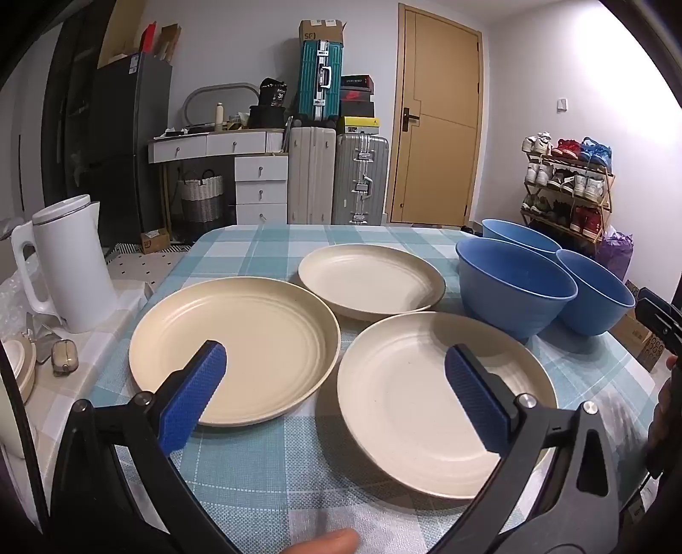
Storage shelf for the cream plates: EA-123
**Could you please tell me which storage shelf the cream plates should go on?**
The cream plates should go on shelf EA-123.

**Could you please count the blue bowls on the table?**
Three blue bowls.

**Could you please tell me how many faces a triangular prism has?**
Five faces.

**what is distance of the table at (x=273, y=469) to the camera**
13.0cm

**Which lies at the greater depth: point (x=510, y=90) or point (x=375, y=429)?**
point (x=510, y=90)

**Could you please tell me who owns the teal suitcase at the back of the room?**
Sorry, I can't tell.

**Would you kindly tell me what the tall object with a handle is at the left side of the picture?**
It is a white kettle or jug.

